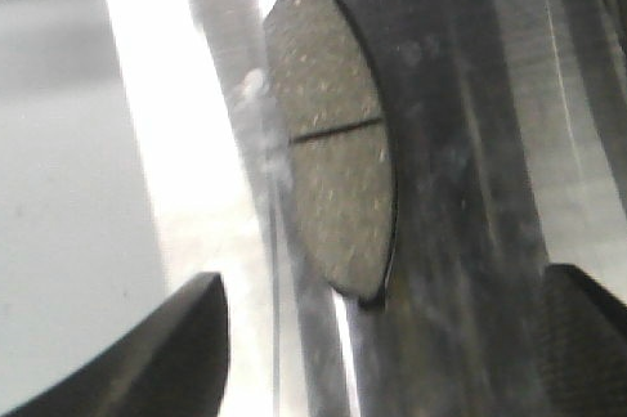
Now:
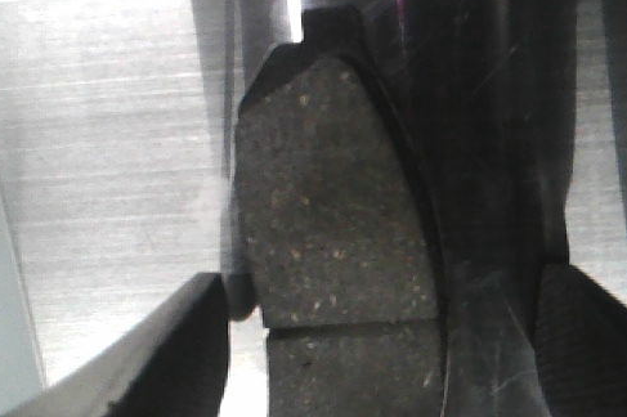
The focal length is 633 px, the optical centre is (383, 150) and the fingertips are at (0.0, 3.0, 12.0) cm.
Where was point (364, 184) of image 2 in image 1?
[333, 44]
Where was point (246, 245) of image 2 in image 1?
[273, 89]
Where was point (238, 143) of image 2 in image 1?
[265, 32]
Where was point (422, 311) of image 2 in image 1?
[373, 113]
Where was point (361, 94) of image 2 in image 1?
out of view
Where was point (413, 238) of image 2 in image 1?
[363, 71]
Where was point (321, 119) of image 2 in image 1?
[307, 10]
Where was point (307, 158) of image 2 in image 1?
[301, 34]
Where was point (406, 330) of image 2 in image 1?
[366, 127]
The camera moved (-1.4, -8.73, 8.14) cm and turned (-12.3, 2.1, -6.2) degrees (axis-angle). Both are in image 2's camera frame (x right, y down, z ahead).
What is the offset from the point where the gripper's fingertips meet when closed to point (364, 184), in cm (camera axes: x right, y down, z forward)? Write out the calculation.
Match in image 1: (333, 44)
Lens distortion: small
Without the rotation = (333, 44) rotated by (12.3, -2.1, 6.2) degrees = (326, -110)
Disparity in y = -110 - 184 = -294 px
Pixels from centre = -110 - 150 = -260 px
Depth = (focal length * move down - pixels from centre * move ahead) / disparity = (633 * (-8.73) - (-260) * 8.14) / (-294) = (-5526.09 - (-2116.4)) / (-294) = -3409.69 / (-294) = 11.6 cm
Right of the camera = (x - centre x) * depth / focal length = (364 - 383) * 11.6 / 633 = -0.3 cm
Down from the camera = (y - centre y) * depth / focal length = (184 - 150) * 11.6 / 633 = 0.6 cm
From the fingertips = (right, down, depth) - fingertips = (-0.3, 0.6, 11.6) - (0.0, 3.0, 12.0) = (-0.3, -2.4, -0.4) cm
Is that point where the fingertips would close? no
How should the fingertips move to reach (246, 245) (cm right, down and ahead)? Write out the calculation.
Match in image 1: (273, 89)
Lens distortion: small
Without the rotation = (273, 89) rotated by (12.3, -2.1, 6.2) degrees = (258, -68)
Disparity in y = -68 - 245 = -313 px
Pixels from centre = -68 - 150 = -218 px
Depth = (focal length * move down - pixels from centre * move ahead) / disparity = (633 * (-8.73) - (-218) * 8.14) / (-313) = (-5526.09 - (-1774.52)) / (-313) = -3751.57 / (-313) = 12.0 cm
Right of the camera = (x - centre x) * depth / focal length = (246 - 383) * 12.0 / 633 = -2.6 cm
Down from the camera = (y - centre y) * depth / focal length = (245 - 150) * 12.0 / 633 = 1.8 cm
From the fingertips = (right, down, depth) - fingertips = (-2.6, 1.8, 12.0) - (0.0, 3.0, 12.0) = (-2.6, -1.2, 0.0) cm
Is that point where the fingertips would close? maybe
